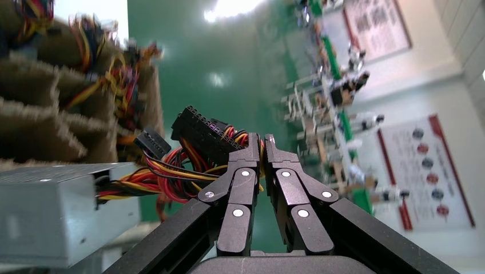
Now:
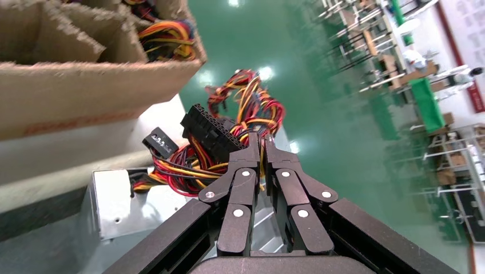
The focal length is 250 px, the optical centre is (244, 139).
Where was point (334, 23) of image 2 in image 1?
[296, 126]
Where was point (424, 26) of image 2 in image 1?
[366, 147]
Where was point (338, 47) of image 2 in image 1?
[296, 147]
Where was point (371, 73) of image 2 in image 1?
[321, 174]
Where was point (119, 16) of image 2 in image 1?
[107, 127]
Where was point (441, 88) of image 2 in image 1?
[377, 201]
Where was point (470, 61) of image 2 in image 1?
[401, 183]
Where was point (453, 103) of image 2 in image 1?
[387, 216]
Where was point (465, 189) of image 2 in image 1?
out of view
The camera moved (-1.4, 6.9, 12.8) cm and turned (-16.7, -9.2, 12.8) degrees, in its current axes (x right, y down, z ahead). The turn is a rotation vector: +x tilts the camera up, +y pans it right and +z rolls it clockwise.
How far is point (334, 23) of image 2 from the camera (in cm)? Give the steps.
Match in image 1: (296, 126)
Lens distortion: small
With the camera's turn undone = (296, 126) rotated by (16.7, 9.2, -12.8) degrees = (331, 30)
Shift in y = 30 − 23 = 7 px, too small to triangulate
Depth by eye ≈ 411.3 cm
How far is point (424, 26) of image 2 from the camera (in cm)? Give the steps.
Match in image 1: (366, 147)
Lens distortion: small
With the camera's turn undone = (366, 147) rotated by (16.7, 9.2, -12.8) degrees = (419, 33)
Shift in y = 33 − 26 = 7 px, too small to triangulate
Depth by eye ≈ 521.5 cm
